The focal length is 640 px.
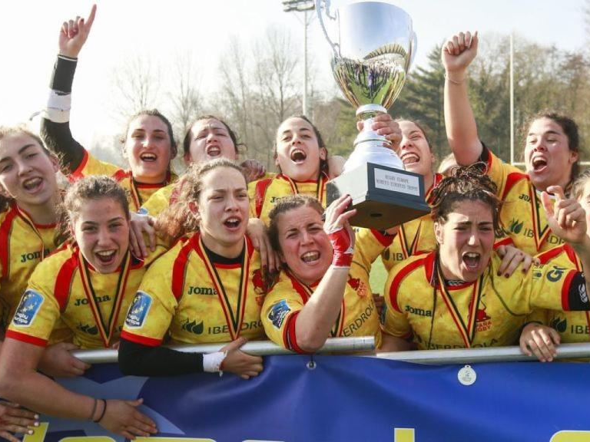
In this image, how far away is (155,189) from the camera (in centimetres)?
428

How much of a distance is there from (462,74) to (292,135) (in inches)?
52.6

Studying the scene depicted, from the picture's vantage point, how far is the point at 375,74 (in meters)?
3.03

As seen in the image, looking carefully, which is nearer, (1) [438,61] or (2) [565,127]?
(2) [565,127]

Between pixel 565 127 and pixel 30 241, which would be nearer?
pixel 30 241

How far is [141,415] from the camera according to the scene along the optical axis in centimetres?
268

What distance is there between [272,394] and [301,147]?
1935mm

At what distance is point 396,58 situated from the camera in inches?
120

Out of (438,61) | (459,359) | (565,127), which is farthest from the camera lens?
(438,61)

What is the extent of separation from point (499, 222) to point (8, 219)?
8.54 ft

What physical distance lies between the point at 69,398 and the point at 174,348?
477 mm

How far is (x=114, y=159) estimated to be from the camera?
205ft

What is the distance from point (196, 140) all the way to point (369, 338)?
2.26 meters

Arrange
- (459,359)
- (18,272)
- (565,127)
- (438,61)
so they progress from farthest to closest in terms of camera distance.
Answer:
(438,61)
(565,127)
(18,272)
(459,359)

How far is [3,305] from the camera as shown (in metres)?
3.21

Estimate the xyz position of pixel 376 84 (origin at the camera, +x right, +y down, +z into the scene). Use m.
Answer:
(0.39, -0.65, 3.05)

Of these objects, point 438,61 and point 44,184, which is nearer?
point 44,184

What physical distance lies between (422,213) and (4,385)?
1834mm

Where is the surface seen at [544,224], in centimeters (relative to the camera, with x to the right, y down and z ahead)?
(141, 2, 365)

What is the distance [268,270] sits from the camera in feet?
9.95

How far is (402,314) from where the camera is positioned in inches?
120

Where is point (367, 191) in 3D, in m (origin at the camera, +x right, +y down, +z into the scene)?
(0.27, -0.11, 2.35)

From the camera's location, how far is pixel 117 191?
2.99m
